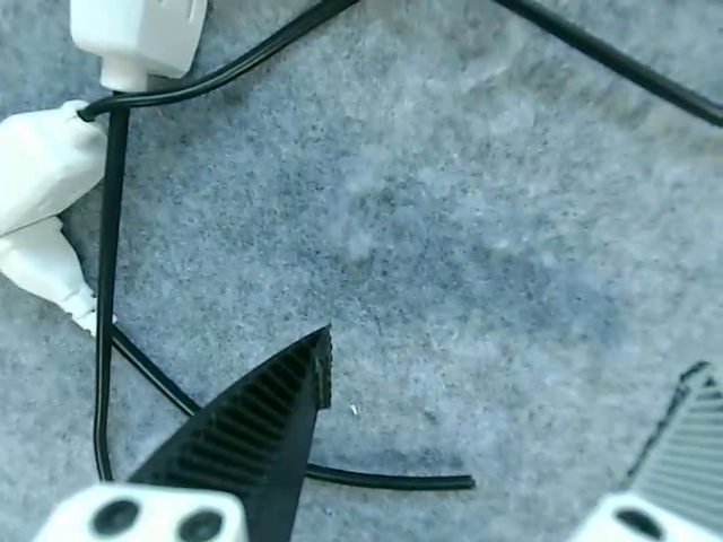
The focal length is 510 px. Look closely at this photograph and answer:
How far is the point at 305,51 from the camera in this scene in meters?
0.167

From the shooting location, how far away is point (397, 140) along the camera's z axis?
16.3 centimetres

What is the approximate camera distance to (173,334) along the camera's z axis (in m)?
0.186

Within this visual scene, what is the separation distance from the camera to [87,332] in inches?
7.67

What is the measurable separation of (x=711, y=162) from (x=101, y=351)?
0.203 meters

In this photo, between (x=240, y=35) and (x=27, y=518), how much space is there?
0.206m

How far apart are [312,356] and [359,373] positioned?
5.1 centimetres

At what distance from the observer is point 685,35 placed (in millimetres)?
139

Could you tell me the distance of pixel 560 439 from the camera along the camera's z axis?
15.5 cm

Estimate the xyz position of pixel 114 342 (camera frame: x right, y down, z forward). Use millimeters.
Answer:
(-89, 28, 187)

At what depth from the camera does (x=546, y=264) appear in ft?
0.507

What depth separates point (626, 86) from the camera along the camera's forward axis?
5.72 inches

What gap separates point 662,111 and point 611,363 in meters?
0.073

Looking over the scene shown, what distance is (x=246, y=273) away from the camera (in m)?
0.178

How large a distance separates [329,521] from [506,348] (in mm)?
84

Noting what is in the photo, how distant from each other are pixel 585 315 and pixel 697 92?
68 millimetres

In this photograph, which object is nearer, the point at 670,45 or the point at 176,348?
the point at 670,45

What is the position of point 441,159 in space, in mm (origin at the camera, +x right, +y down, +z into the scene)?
(26, -34, 160)

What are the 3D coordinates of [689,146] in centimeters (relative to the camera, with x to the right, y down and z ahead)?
(9.1, -3.3, 14.1)
